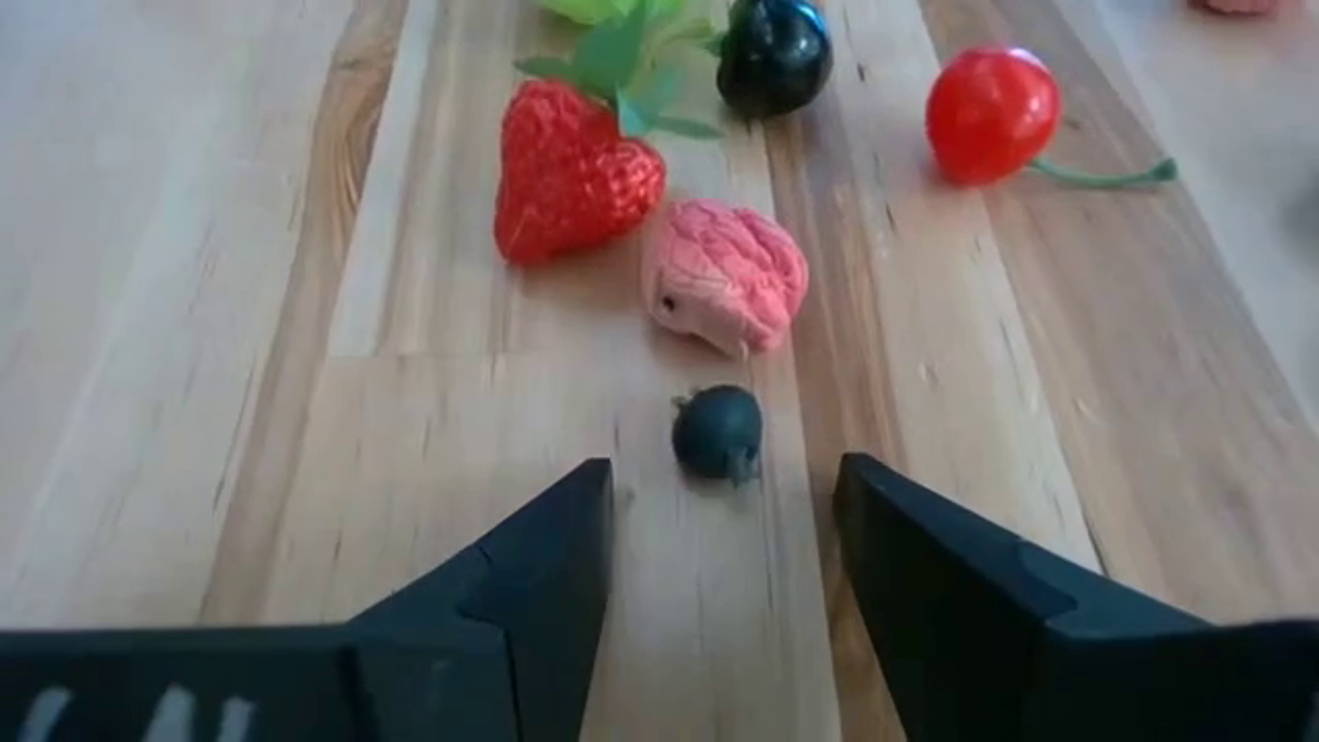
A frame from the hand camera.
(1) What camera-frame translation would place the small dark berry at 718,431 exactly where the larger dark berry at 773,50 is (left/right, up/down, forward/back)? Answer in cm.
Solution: right: 1.4, up: 7.5, forward: 3.2
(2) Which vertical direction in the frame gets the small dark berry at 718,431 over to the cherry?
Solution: up
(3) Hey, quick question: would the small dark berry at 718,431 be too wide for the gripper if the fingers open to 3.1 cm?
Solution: no
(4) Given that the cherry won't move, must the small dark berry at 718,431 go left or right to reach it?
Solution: right
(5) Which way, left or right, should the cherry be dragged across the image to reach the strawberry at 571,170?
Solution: left
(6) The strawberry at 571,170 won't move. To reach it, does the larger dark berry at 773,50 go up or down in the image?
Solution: down
